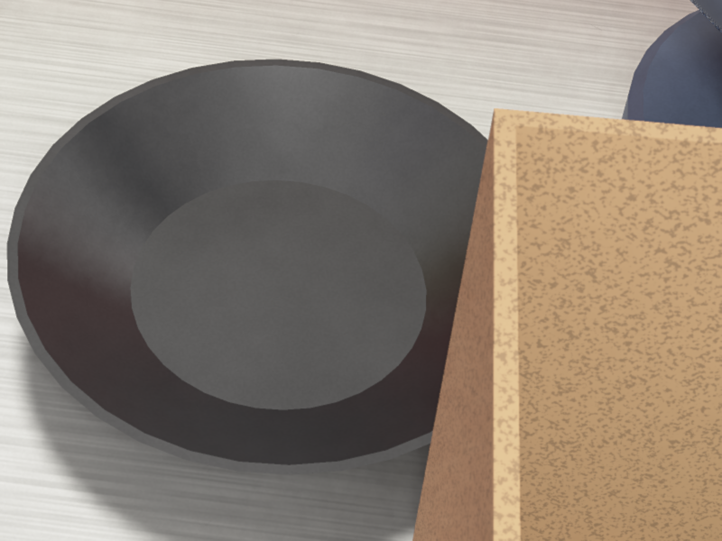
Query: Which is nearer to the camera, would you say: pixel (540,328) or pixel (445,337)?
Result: Pixel (540,328).
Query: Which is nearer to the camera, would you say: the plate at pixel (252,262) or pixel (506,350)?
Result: Pixel (506,350).
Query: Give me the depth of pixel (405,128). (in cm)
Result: ~53.2 centimeters.
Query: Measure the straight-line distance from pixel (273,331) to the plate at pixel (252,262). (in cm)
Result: ~2.6 centimeters.
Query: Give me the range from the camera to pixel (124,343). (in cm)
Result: ~48.3 centimeters.
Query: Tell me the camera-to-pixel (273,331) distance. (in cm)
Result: ~49.5 centimeters.
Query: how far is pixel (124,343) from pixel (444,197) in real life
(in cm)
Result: ~10.8 centimeters.
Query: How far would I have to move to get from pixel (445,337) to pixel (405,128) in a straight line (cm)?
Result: ~7.5 centimeters.
